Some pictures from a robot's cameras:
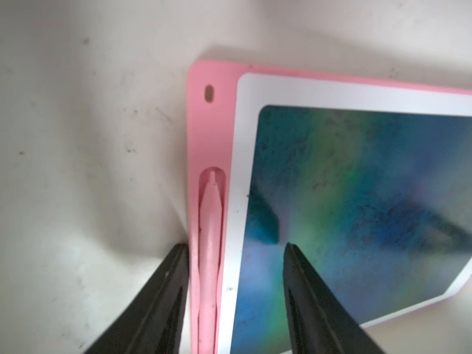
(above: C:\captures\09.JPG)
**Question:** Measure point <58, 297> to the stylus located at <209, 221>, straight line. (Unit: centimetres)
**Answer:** 7.8cm

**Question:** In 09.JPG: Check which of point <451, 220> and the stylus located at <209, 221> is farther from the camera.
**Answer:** point <451, 220>

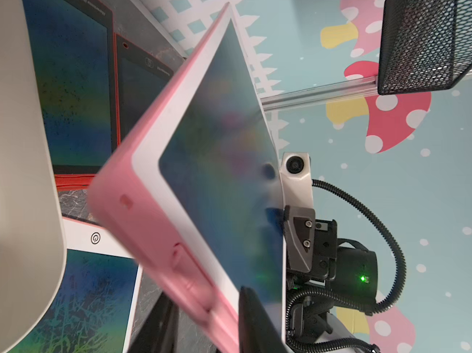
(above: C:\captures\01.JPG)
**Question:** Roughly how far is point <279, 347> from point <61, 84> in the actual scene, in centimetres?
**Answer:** 29.3cm

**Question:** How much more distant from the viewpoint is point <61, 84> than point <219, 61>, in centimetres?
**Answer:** 9.4cm

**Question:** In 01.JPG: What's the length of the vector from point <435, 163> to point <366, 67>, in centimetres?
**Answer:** 27.2cm

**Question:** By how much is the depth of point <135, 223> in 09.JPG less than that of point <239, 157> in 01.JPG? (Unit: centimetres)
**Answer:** 6.4cm

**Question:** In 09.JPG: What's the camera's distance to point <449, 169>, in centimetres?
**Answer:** 10.9cm

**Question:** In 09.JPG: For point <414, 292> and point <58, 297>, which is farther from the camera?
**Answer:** point <414, 292>

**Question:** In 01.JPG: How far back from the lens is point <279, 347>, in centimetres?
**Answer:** 6.5cm

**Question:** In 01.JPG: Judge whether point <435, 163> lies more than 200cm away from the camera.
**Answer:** no

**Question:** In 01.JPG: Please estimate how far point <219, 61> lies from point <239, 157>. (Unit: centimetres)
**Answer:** 5.3cm

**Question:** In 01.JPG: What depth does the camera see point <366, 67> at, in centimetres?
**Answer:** 68.1cm

